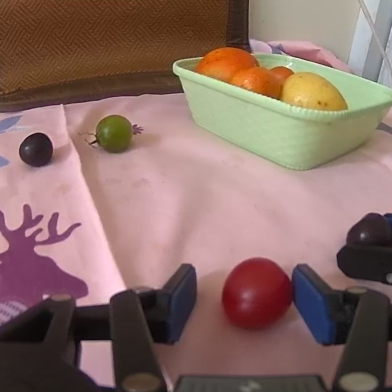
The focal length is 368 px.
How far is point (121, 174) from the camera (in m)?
0.240
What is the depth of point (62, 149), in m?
0.255
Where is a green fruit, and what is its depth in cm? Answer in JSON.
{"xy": [114, 133], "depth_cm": 25.8}
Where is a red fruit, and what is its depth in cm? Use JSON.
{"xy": [257, 292], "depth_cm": 13.6}
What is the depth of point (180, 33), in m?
0.474
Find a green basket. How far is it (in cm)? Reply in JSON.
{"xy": [289, 141], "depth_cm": 26.2}
